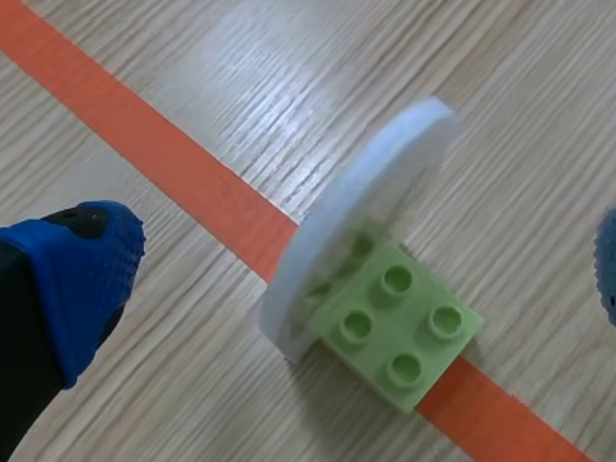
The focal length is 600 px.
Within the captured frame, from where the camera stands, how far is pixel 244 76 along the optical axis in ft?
0.715

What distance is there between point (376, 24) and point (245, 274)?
0.344ft

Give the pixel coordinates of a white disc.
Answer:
(364, 206)

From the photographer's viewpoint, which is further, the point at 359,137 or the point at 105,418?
the point at 359,137

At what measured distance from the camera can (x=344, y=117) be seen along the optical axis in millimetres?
207

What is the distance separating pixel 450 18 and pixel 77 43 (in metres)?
0.145

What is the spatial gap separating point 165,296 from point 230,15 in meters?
0.111

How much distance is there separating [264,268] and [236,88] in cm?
7.0

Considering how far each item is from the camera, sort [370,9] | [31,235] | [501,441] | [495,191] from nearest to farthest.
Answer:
[31,235] → [501,441] → [495,191] → [370,9]

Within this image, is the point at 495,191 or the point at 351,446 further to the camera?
the point at 495,191

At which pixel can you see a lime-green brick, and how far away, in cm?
(397, 323), 16.3 cm

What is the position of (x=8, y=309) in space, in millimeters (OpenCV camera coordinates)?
(-40, 11, 81)

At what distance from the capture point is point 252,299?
18.9 centimetres

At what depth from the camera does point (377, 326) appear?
0.163 m

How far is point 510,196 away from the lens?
190 mm

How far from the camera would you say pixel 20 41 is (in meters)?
0.237

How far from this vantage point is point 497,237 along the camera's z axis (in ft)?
0.611

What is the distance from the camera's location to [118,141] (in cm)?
21.5

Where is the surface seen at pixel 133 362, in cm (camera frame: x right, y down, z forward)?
(-5.4, 4.1, 18.7)
